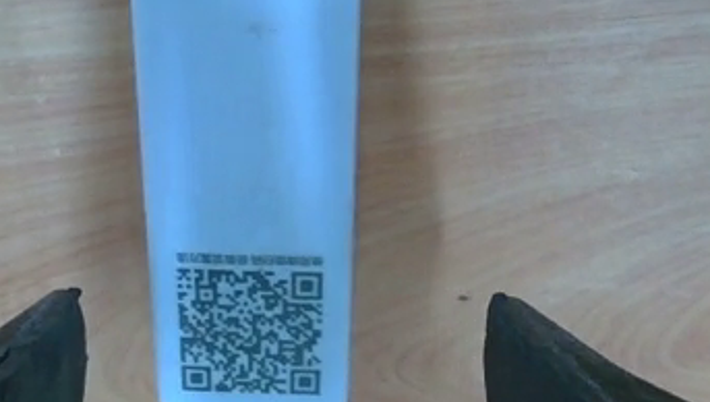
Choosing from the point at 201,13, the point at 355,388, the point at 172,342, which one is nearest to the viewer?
the point at 201,13

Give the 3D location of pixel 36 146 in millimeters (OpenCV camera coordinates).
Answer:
(-61, -10, 166)

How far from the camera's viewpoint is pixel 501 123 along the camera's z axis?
0.545 feet

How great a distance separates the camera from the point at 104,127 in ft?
0.541

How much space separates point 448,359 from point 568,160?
4.8cm

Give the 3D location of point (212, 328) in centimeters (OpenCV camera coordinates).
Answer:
(-2.5, 2.2, 15.6)

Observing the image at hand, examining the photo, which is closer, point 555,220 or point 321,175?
point 321,175

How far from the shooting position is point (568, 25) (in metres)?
0.160

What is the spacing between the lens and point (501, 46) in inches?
6.32

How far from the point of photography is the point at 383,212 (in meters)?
0.172

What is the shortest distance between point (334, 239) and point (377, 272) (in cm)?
2.9

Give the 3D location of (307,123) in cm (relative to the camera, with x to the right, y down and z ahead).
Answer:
(-0.8, -1.2, 14.3)

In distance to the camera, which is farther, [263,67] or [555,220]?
[555,220]

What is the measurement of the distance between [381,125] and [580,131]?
36 mm

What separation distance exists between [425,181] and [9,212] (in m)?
0.081

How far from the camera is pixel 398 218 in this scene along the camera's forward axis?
0.173 meters

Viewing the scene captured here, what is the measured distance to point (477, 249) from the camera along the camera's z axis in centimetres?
17.6

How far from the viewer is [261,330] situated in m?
0.157

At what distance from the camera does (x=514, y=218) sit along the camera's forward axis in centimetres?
17.3

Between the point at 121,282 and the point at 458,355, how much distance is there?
0.229 ft

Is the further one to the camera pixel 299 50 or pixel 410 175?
pixel 410 175

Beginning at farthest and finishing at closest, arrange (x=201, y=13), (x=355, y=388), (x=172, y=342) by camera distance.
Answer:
(x=355, y=388), (x=172, y=342), (x=201, y=13)

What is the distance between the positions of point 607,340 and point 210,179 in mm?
89
